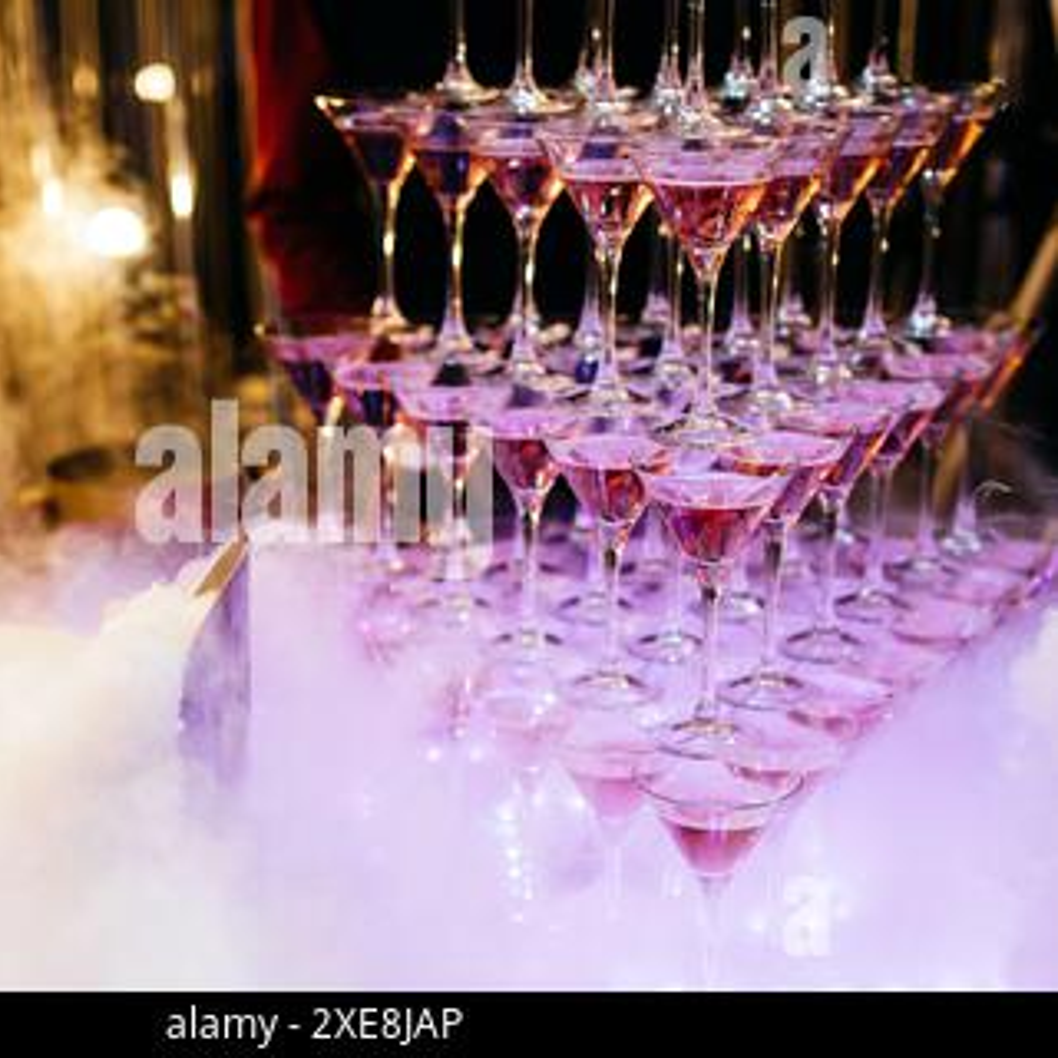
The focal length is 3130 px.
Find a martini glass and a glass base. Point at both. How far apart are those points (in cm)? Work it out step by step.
Martini glass: pixel (705, 233), depth ≈ 165.4 cm
Glass base: pixel (702, 431), depth ≈ 161.1 cm
Difference across the image ≈ 10.7 cm
Depth difference = 165.4 - 161.1 = 4.3 cm
Straight-line distance = √(difference across the image² + depth difference²) = √(10.7² + 4.3²) = 11.5 cm
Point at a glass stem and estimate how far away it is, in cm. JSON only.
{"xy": [828, 305], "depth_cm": 185.3}
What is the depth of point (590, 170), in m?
1.695
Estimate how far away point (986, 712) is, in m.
1.706
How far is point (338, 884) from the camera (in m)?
1.523
